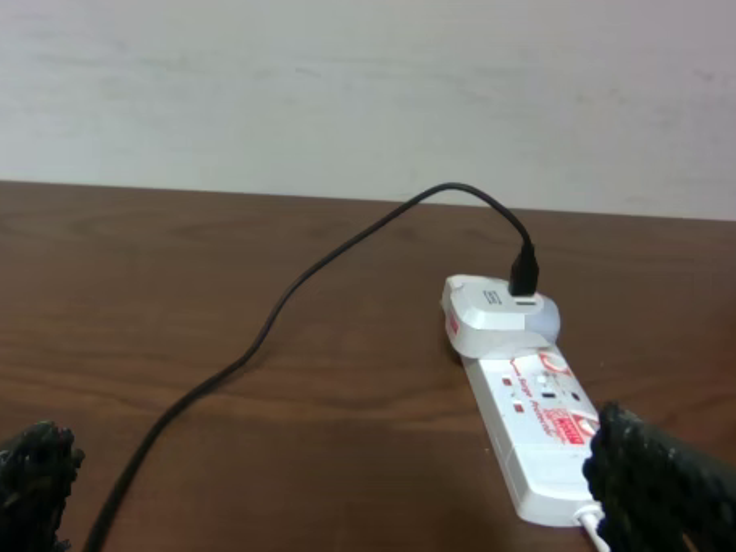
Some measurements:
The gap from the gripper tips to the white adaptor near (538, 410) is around 0.250 m.
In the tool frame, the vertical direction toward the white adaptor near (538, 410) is down.
